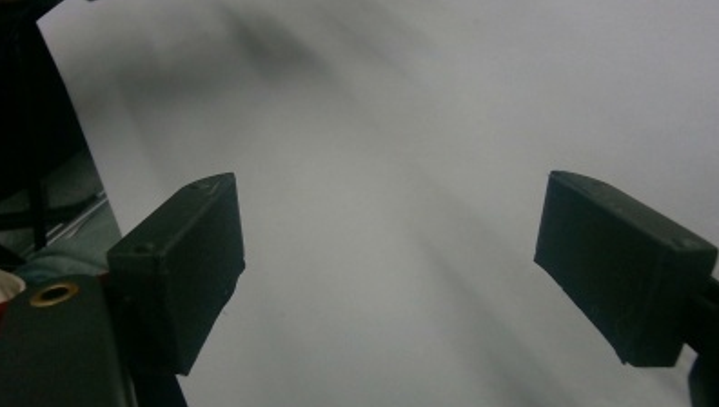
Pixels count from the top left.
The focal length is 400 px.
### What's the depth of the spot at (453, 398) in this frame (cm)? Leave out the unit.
14.5

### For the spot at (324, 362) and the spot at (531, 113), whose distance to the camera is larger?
spot at (531, 113)

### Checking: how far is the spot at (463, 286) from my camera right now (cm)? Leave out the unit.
16.4

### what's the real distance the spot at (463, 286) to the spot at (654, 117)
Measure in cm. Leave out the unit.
11.3

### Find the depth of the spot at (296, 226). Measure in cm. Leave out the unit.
20.4

